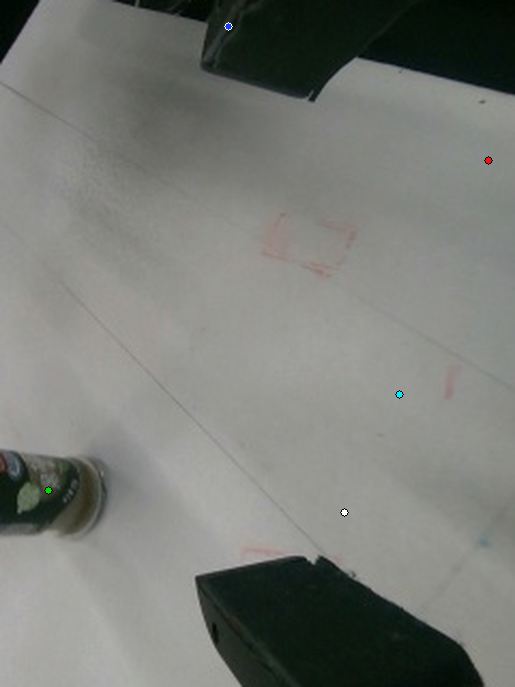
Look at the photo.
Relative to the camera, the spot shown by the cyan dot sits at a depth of 18.5 centimetres.
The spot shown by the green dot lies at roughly 20.5 centimetres from the camera.
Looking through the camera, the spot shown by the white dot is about 18.0 centimetres away.
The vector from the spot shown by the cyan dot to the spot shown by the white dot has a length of 5.1 centimetres.
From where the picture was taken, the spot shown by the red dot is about 19.9 centimetres away.
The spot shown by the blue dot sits 7.1 centimetres from the camera.
